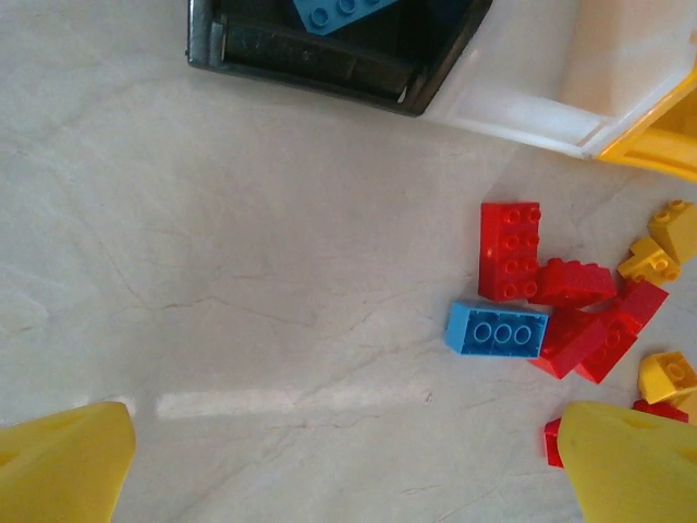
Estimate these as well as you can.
Operator: With y measured upward from the image's bottom edge, is the y of the blue lego seen at (482,329) less than the y of the red lego seen at (509,242)?
Robot: Yes.
Operator: Where would you grab the blue lego seen at (482,329), its right or left side, to pull it in toward the middle of the image?
Robot: Left.
Operator: Cropping slivers off the image's upper edge, which object is lost sooner, the blue lego seen at (482,329) or the red lego seen at (509,242)?
Robot: The red lego.
Operator: Would pulling the red lego seen at (509,242) to the right bring it closer to the centre of the photo?
Robot: No.
